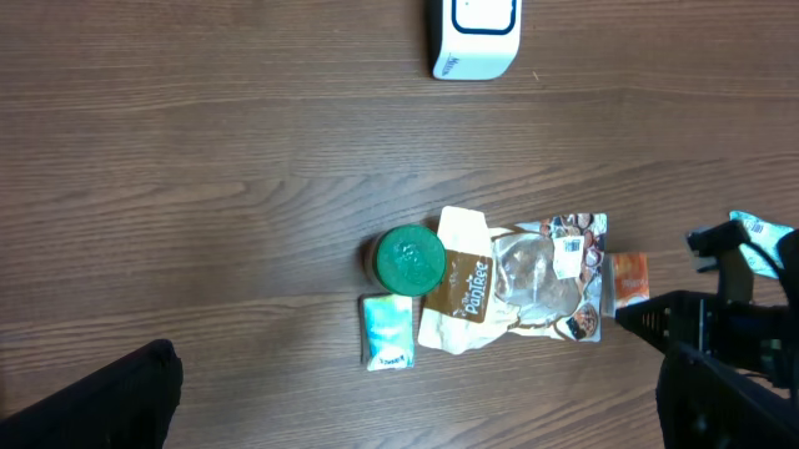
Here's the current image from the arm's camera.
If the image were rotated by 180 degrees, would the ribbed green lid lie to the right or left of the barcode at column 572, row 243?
Right.
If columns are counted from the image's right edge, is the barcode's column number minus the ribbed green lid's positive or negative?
Negative.
